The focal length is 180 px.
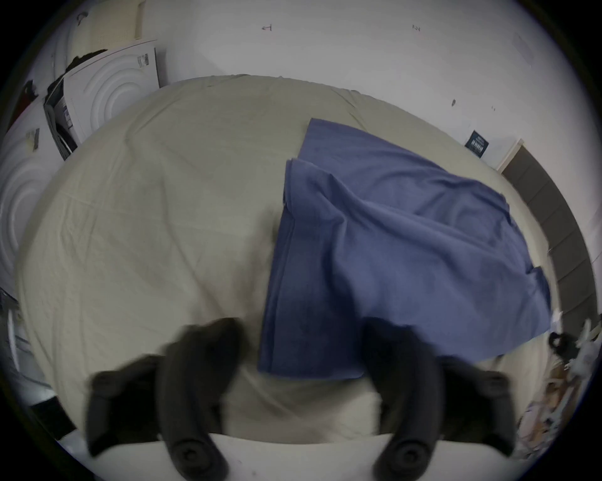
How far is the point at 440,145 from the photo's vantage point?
274mm

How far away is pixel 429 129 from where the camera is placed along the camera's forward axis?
31.9 centimetres

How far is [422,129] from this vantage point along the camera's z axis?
312 mm

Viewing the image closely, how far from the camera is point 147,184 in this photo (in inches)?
7.20
